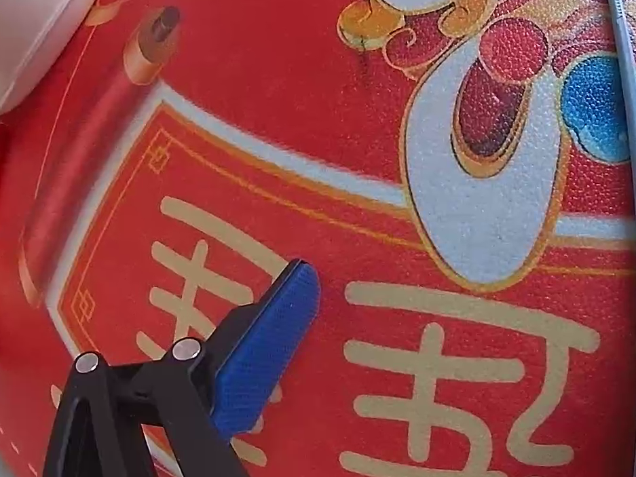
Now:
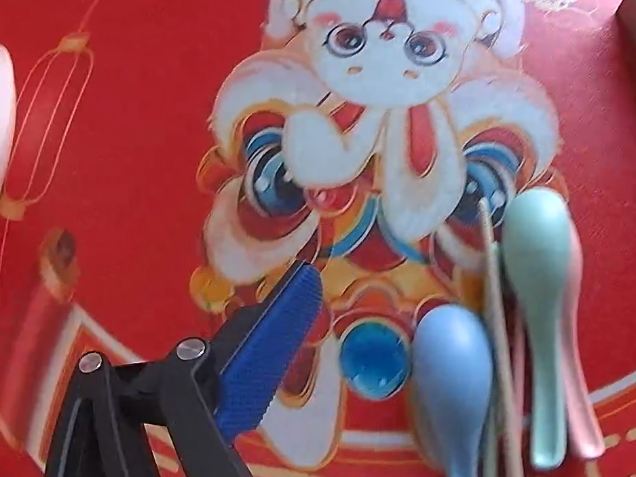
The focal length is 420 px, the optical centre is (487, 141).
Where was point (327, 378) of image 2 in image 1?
[539, 130]
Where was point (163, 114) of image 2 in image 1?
out of view
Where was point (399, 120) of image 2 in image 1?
out of view
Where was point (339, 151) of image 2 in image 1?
out of view
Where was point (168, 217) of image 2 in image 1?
out of view
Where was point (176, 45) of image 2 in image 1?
out of view
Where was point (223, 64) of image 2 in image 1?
out of view
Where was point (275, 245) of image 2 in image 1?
out of view
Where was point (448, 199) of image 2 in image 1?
out of view
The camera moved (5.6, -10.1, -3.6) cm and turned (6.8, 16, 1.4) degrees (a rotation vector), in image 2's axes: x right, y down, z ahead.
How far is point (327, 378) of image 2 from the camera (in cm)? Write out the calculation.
Match in image 1: (539, 130)
Lens distortion: too large to triangulate
Depth ~ 16.7 cm
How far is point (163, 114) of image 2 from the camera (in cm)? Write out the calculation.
Match in image 1: out of view, so can't triangulate
Depth ~ 20.5 cm
